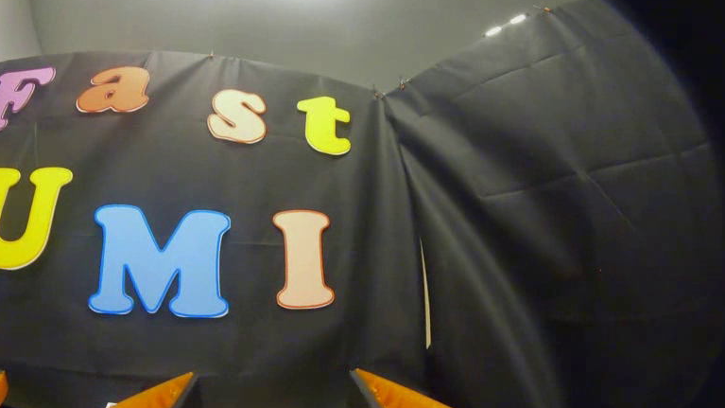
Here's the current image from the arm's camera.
Is the separation between the spot at pixel x=169, y=342 and the camera under 13 inches?
=> Nope
Give me the depth of the spot at pixel x=334, y=153. [inches]
=> The depth is 39.0 inches.
Less than 23 inches between the lens and the spot at pixel x=251, y=164?
=> Nope
How far apart, point to point, are the spot at pixel x=334, y=153 and the spot at pixel x=251, y=164? [inches]
=> Roughly 11.4 inches.
